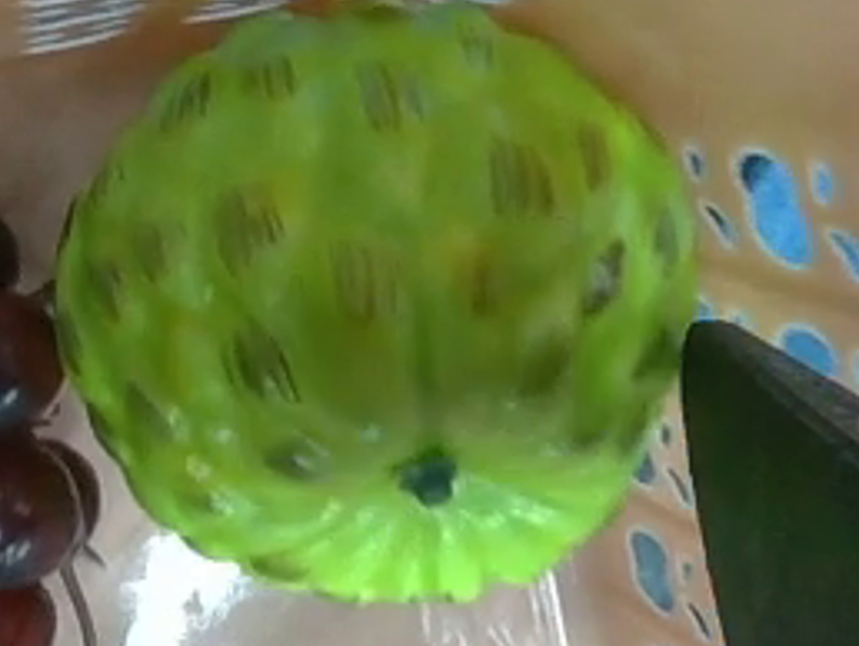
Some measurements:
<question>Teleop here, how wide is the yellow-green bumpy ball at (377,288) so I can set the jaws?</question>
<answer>0.067 m</answer>
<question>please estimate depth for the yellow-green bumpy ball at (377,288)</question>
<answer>0.125 m</answer>
